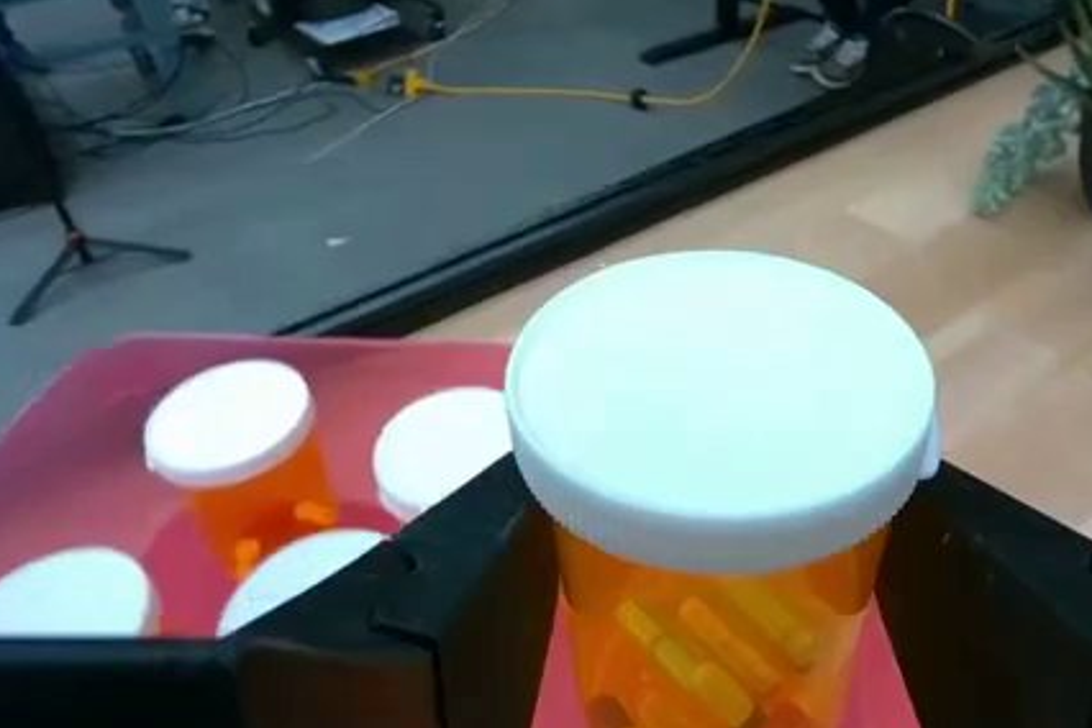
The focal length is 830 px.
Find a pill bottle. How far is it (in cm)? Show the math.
Position in the image: (721, 385)
Endpoints: (554, 521), (897, 509)
Size in the image = sqrt((897 - 554)^2 + (521 - 509)^2) = 343 px
Real size ≈ 3.2 cm
Distance = focal length * real size / size in the image = 830 * 3.2 / 343 = 7.7 cm
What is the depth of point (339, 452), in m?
0.28
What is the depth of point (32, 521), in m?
0.25
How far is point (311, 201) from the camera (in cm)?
210.8
